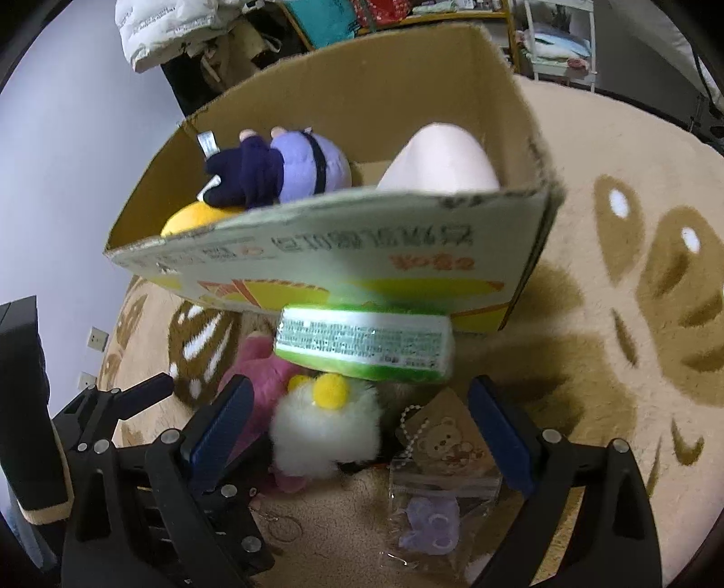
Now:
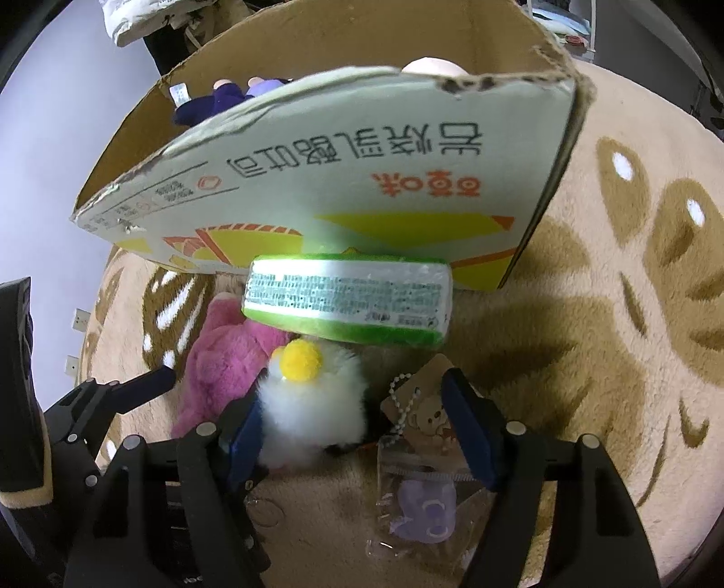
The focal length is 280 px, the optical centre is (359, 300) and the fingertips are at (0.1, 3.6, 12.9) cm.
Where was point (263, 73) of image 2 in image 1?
[284, 122]
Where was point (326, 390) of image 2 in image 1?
[348, 415]
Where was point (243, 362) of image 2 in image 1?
[262, 388]
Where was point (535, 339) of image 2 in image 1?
[531, 373]
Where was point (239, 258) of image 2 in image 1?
[268, 302]
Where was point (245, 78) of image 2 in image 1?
[268, 127]
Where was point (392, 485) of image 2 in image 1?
[402, 502]
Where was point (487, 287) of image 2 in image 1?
[488, 330]
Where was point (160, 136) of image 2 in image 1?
[189, 179]
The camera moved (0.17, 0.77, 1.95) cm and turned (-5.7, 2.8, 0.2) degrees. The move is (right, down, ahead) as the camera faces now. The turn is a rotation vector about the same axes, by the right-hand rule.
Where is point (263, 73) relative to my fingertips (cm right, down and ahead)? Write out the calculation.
Match in image 1: (284, 122)
Lens distortion: too large to triangulate
Depth by eye ≈ 14.5 cm
Right of the camera ≈ -7.1 cm
Down from the camera ≈ -16.6 cm
Offset = (right, down, depth) − fingertips = (-7.1, -16.6, 14.5) − (0.1, 3.6, 12.9) = (-7.2, -20.2, 1.6) cm
Would the fingertips close on that exact spot? no
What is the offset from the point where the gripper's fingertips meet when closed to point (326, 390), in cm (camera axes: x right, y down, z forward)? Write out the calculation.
Match in image 1: (348, 415)
Lens distortion: small
With the camera's turn undone = (348, 415) rotated by (5.7, -2.8, -0.2) degrees = (335, 384)
Shift in x = 335 − 326 = 9 px, too small to triangulate
Depth by eye ≈ 9.3 cm
Right of the camera = (x − centre x) × depth / focal length = (326 − 359) × 9.3 / 280 = -1.1 cm
Down from the camera = (y − centre y) × depth / focal length = (390 − 300) × 9.3 / 280 = 3.0 cm
Offset = (right, down, depth) − fingertips = (-1.1, 3.0, 9.3) − (0.1, 3.6, 12.9) = (-1.2, -0.6, -3.6) cm
Would the fingertips close on that exact spot? maybe
